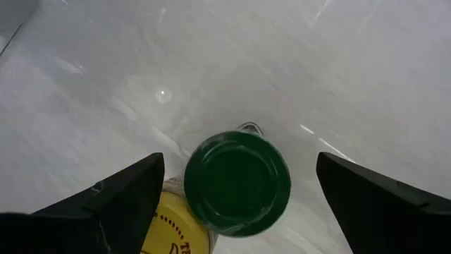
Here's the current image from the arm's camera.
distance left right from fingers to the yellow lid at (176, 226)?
Looks like 3.1 cm left.
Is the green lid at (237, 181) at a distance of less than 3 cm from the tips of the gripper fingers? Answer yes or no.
Yes.
